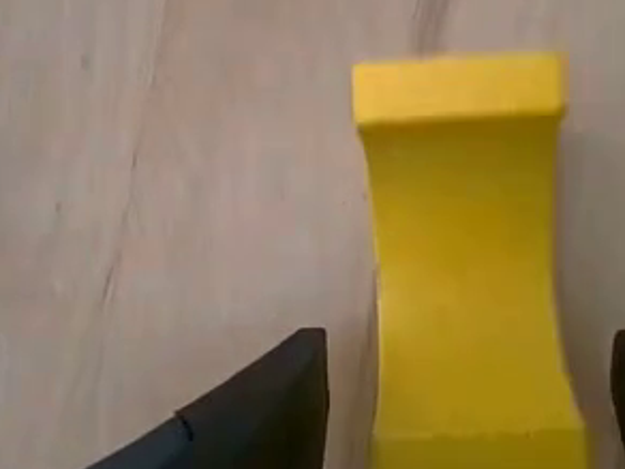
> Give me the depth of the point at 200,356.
It's about 13.1 cm away.
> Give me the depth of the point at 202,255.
It's about 13.2 cm away.
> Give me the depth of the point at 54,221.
It's about 13.7 cm away.
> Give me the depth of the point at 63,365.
It's about 13.5 cm away.
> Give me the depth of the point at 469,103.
It's about 9.3 cm away.
